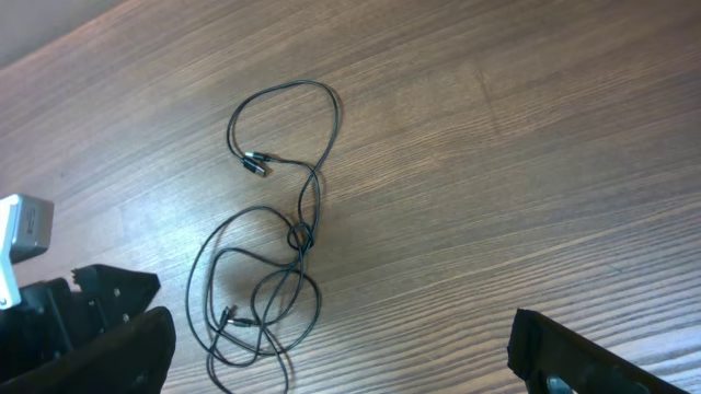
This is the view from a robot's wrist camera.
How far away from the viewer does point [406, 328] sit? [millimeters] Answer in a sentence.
Measured from the camera, point [406, 328] is 383 mm away.

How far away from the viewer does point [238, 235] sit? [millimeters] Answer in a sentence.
Measured from the camera, point [238, 235] is 434 mm away.

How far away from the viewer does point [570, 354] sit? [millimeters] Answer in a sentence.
Measured from the camera, point [570, 354] is 72 mm away.

